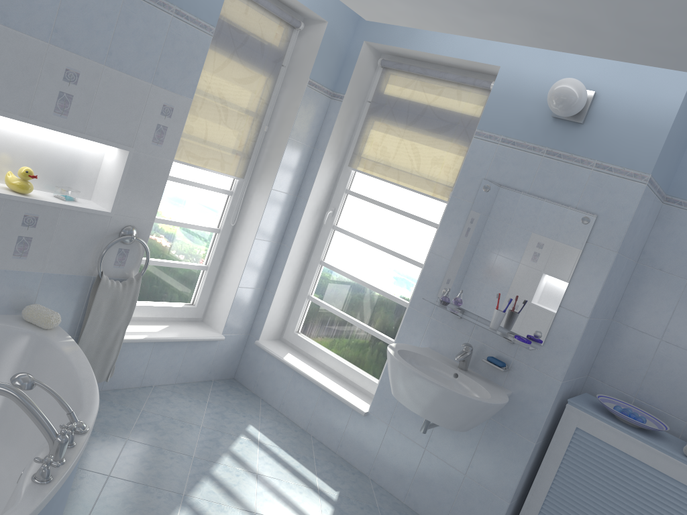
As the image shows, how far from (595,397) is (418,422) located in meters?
0.95

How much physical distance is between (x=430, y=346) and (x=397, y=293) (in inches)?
19.6

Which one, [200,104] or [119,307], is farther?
[200,104]

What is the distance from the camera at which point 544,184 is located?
299cm

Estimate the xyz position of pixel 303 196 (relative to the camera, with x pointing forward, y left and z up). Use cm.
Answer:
(390, 26, 40)

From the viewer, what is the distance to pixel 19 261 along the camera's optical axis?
269 centimetres

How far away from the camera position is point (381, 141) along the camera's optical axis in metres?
3.80

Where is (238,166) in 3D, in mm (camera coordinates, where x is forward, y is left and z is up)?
(3690, 651, 564)

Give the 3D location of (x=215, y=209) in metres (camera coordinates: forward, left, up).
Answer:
(3.71, 0.80, 0.30)

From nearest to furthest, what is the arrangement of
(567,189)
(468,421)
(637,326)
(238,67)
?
(468,421) < (567,189) < (637,326) < (238,67)

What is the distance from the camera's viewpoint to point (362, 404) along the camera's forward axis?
355 centimetres

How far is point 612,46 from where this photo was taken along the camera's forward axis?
2328 millimetres

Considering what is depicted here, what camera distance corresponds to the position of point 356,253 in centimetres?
387

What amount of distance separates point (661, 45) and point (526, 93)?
973 mm

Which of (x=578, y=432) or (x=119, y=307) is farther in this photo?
(x=119, y=307)

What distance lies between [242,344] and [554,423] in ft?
6.72

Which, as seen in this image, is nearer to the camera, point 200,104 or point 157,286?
point 200,104

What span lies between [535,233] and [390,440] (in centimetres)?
140

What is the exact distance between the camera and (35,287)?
110 inches

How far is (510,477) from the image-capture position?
2.95 metres

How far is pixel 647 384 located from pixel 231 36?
291 centimetres

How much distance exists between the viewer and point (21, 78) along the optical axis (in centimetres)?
243

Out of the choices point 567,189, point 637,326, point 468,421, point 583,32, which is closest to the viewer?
point 583,32
